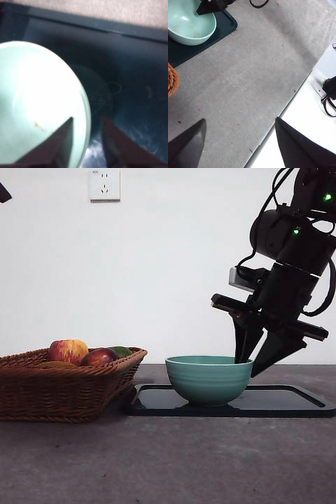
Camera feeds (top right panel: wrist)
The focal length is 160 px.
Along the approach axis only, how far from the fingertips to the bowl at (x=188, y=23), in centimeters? To be level with the bowl at (x=188, y=23), the gripper must still advance 32.4 cm.
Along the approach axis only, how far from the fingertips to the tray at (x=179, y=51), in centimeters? To be level with the tray at (x=179, y=51), the gripper must still advance 26.4 cm.
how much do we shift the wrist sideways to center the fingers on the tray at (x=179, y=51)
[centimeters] Measured sideways from the fingers, the position of the tray at (x=179, y=51) is 14.3 cm to the left.
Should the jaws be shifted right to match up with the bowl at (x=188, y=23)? No
